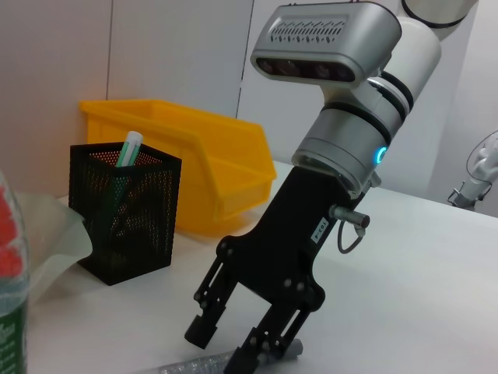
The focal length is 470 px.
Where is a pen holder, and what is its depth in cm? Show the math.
Location: (125, 211)
Endpoints: (78, 212), (175, 216)
Size in pixels = √((175 − 78)² + (216 − 212)²) = 97 px
True size ≈ 8.7 cm
Depth = focal length × true size ÷ size in pixels = 470 × 8.7 ÷ 97 = 42.2 cm
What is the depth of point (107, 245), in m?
0.405
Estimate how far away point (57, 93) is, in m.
0.550
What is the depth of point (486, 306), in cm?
49.1
